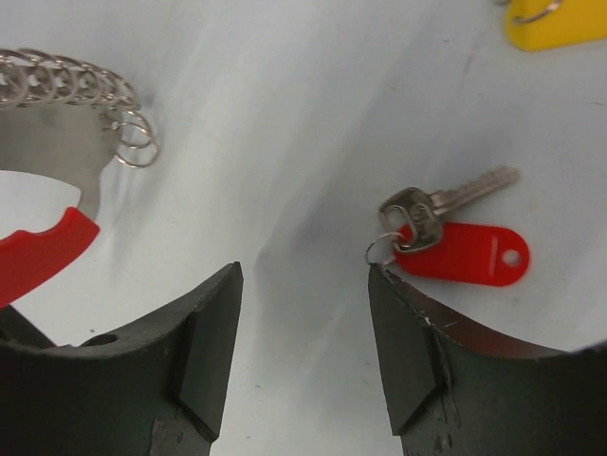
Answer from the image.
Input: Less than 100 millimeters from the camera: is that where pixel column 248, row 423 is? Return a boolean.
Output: false
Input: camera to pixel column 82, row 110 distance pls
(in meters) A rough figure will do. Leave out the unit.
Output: 0.14
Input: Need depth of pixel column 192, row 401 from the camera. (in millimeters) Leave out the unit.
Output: 87
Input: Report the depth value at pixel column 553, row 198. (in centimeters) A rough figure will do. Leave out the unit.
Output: 13
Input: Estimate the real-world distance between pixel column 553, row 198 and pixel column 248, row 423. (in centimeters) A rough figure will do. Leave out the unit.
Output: 16
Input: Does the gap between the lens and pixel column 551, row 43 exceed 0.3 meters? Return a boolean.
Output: false
